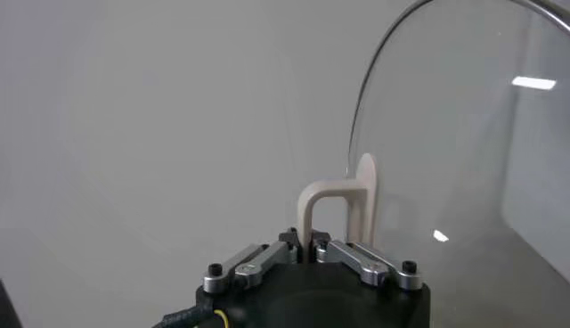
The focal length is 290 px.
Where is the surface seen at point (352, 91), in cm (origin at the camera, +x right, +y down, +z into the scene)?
(13.4, -15.4, 58.4)

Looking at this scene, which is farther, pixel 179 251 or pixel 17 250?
pixel 17 250

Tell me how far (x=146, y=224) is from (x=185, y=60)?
0.427m

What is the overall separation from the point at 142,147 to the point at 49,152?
10.33 inches

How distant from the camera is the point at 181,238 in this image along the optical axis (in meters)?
0.761

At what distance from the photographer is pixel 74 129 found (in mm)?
736

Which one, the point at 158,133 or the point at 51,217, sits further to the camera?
the point at 51,217

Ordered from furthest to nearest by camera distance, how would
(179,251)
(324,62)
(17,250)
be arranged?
1. (17,250)
2. (179,251)
3. (324,62)

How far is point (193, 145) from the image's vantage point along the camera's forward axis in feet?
2.262

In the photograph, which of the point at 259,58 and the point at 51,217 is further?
the point at 51,217

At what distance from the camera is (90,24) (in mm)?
653

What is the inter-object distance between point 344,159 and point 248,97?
9.60 inches

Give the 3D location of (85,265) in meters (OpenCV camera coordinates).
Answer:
(-0.572, 0.276, 0.836)

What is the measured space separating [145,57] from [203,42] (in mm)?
146

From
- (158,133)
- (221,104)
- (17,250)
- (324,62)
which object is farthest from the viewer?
(17,250)

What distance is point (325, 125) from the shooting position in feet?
2.018

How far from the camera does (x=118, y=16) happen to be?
25.01 inches

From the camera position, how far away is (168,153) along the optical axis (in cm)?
70.8

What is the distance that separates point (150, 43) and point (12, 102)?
1.412 feet

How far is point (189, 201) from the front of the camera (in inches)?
29.04

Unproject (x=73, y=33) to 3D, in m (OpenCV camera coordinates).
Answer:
(-0.486, -0.310, 0.668)

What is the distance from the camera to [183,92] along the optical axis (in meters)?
0.655

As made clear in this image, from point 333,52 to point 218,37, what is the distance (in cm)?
23.7
